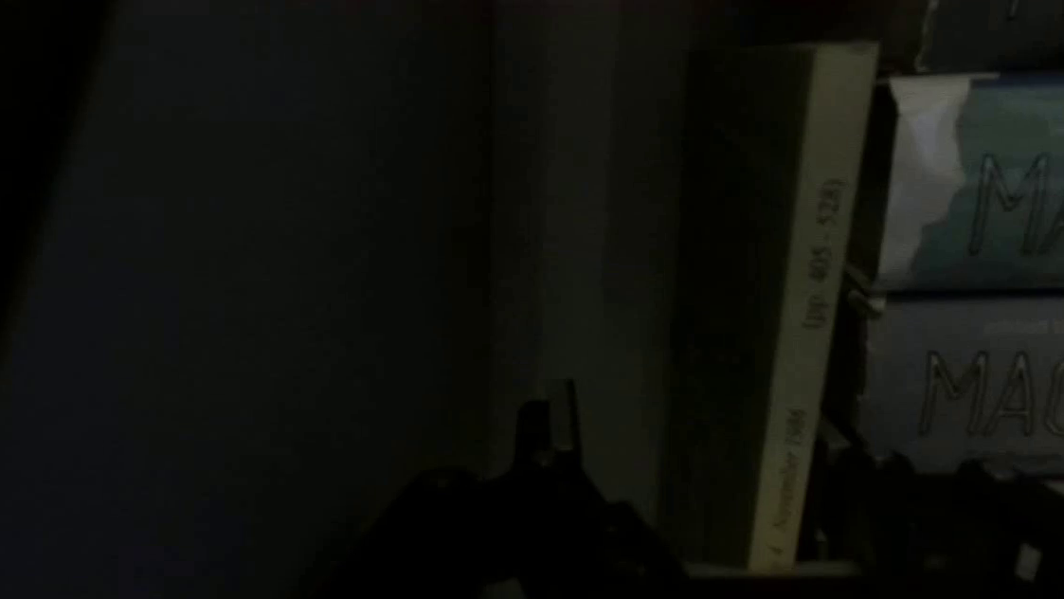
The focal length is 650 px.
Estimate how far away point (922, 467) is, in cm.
14.5
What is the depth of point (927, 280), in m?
0.131
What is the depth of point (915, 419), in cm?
14.0
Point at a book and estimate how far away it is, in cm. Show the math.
Pixel: (1010, 200)
Edges: (1005, 76), (1008, 288)
Size in pixels = √((1008 - 1005)² + (288 - 76)²) = 212 px
True size ≈ 4.1 cm
Distance from the camera = focal length · true size / size in pixels = 650 · 4.1 / 212 = 12.6 cm
